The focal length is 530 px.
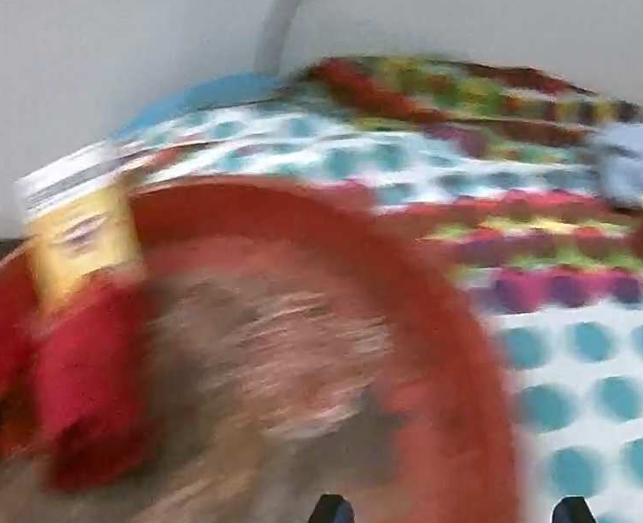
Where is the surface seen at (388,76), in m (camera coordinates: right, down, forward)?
(0.045, -0.142, 0.385)

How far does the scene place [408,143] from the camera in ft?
1.116

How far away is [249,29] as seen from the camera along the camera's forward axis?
40.2 cm

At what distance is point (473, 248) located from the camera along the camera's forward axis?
27.7 cm

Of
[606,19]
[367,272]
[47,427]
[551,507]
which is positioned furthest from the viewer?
[606,19]

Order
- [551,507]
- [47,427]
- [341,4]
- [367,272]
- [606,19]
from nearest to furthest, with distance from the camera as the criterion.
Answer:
[551,507] → [47,427] → [367,272] → [606,19] → [341,4]

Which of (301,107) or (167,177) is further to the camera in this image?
(301,107)

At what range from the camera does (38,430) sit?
9.01 inches

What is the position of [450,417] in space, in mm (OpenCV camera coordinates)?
(51, 63, 203)

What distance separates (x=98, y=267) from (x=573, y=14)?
35.0cm

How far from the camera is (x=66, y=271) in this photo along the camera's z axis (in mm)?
259

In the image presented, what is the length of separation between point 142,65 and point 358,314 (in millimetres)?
337

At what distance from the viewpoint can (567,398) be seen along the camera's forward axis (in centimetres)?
20.3

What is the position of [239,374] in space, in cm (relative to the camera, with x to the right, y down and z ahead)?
(-3.9, 5.0, 23.8)

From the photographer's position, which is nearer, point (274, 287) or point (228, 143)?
point (274, 287)

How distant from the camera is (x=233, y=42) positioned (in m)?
0.413

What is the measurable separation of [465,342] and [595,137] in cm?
18.4

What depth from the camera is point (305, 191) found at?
0.269 meters

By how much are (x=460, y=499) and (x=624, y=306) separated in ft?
0.442

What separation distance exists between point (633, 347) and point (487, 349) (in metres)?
0.092

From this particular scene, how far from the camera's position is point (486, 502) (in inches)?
6.26

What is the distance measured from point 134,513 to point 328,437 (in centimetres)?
9.1
